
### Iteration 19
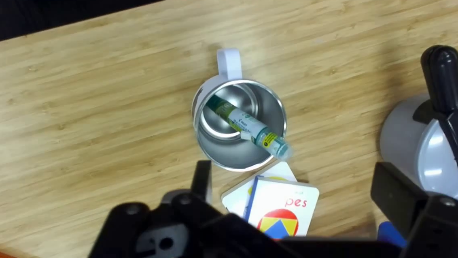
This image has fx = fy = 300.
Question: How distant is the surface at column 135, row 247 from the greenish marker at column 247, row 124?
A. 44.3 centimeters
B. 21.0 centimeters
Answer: B.

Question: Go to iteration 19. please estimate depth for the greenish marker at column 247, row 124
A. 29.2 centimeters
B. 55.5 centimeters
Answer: A.


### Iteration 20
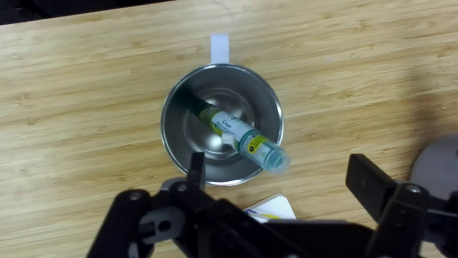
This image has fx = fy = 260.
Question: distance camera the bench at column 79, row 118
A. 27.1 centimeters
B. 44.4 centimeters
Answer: A.

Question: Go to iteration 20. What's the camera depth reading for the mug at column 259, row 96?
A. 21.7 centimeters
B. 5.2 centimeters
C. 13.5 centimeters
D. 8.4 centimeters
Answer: A.

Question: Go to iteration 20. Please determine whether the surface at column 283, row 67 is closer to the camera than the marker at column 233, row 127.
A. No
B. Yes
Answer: A.

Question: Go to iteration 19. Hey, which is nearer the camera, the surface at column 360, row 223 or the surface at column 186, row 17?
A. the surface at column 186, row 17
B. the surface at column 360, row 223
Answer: A.

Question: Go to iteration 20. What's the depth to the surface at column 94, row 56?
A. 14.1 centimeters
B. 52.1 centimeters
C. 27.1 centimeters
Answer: C.

